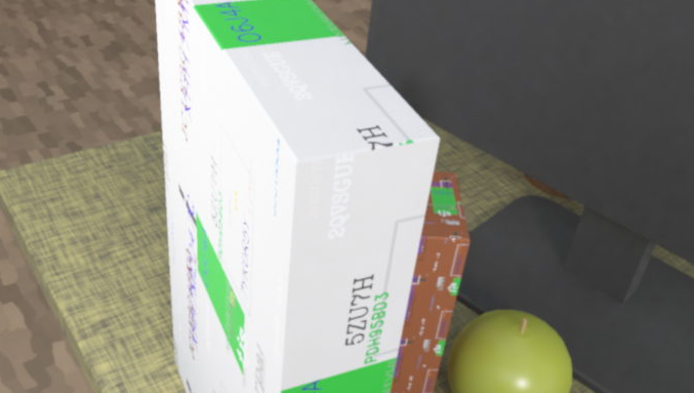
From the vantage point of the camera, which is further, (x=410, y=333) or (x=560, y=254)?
(x=560, y=254)

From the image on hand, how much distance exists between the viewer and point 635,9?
0.53 metres

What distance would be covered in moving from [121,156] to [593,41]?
43.6 centimetres

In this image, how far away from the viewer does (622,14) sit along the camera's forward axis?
1.747 ft

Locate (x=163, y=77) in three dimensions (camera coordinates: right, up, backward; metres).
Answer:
(-0.096, 0.062, -0.418)

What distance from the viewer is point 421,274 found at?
44.5 centimetres

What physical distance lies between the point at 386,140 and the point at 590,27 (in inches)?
13.35

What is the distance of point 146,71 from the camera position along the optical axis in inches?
101.14

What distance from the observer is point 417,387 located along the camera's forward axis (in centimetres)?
50.3

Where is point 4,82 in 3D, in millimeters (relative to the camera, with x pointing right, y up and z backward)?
(-1043, 347, -2433)

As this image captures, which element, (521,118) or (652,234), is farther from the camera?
(521,118)

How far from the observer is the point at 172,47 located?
38.5 centimetres

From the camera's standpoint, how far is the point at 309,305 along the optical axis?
0.29 m

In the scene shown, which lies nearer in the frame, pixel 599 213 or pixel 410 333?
pixel 410 333

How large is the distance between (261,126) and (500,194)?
0.51 m

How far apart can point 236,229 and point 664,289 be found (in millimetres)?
449

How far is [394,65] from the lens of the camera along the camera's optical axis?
69.3cm

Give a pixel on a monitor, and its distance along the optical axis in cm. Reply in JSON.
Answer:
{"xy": [613, 131], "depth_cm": 57.1}
